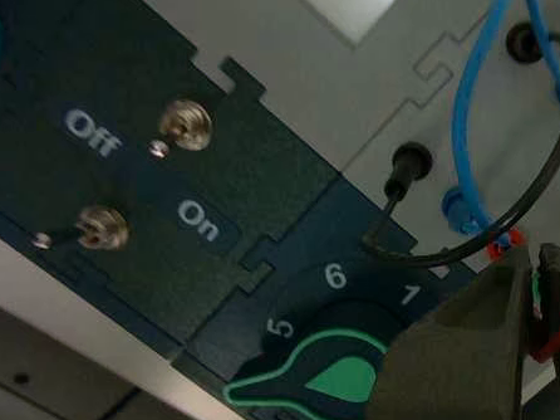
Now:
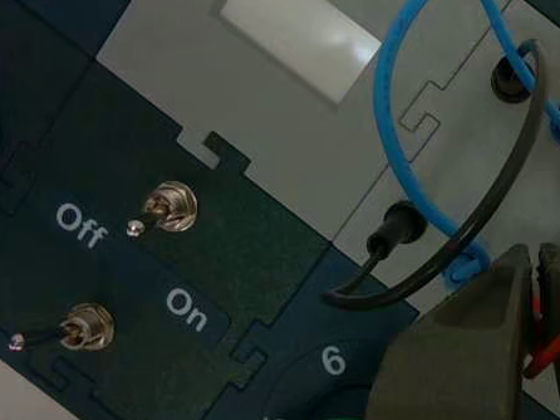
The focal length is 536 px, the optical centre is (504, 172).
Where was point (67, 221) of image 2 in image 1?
[78, 128]
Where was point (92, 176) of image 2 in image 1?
[103, 87]
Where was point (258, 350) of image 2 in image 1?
[265, 261]
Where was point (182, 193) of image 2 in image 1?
[198, 114]
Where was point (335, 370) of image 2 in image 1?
[337, 284]
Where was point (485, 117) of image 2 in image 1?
[497, 74]
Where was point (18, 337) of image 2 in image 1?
[43, 236]
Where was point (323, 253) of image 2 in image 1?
[332, 181]
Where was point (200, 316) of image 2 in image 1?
[211, 227]
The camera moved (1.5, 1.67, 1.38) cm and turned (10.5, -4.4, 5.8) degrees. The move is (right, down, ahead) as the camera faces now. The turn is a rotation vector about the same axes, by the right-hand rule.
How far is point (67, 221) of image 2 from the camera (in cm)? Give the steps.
Same point in image 1: (78, 128)
Lens distortion: too large to triangulate
Estimated depth ≈ 17.8 cm
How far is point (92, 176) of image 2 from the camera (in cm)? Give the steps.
Same point in image 1: (103, 87)
Lens distortion: too large to triangulate
Estimated depth ≈ 17.6 cm
